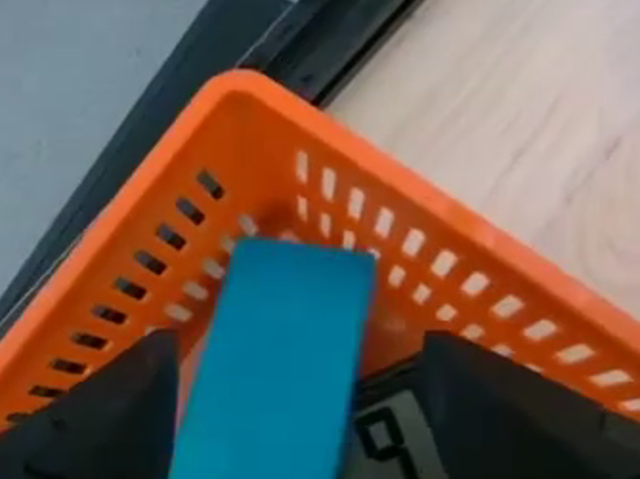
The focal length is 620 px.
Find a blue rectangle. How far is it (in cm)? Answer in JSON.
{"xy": [264, 424], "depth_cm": 12.6}
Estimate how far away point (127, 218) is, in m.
0.114
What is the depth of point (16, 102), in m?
1.179
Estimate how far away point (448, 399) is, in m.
0.096
